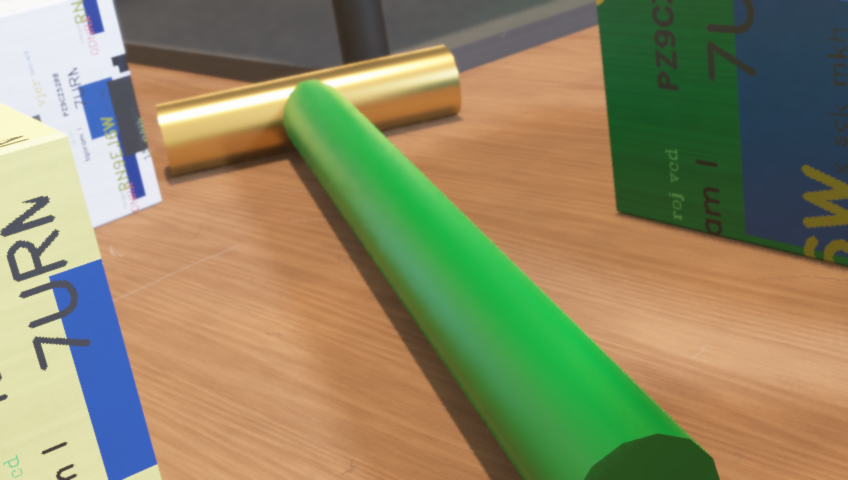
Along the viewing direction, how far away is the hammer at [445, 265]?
241 millimeters
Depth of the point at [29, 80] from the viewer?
356 millimeters
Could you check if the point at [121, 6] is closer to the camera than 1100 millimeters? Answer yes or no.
yes
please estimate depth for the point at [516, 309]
213 millimeters
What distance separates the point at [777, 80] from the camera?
264 millimeters
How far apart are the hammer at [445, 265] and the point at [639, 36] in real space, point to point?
92 millimeters
